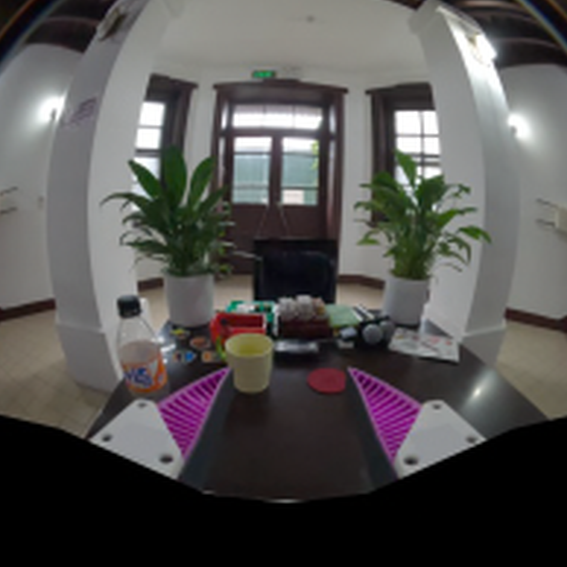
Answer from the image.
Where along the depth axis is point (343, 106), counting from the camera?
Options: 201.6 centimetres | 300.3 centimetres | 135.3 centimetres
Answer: 300.3 centimetres
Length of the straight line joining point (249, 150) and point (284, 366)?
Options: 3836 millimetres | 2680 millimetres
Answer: 3836 millimetres
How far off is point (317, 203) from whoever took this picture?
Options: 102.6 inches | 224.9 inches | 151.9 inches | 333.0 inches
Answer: 151.9 inches
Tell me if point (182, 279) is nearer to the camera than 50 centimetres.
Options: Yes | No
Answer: No
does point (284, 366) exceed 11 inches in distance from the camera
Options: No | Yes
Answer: Yes
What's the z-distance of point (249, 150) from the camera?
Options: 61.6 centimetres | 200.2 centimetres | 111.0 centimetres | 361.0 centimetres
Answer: 361.0 centimetres
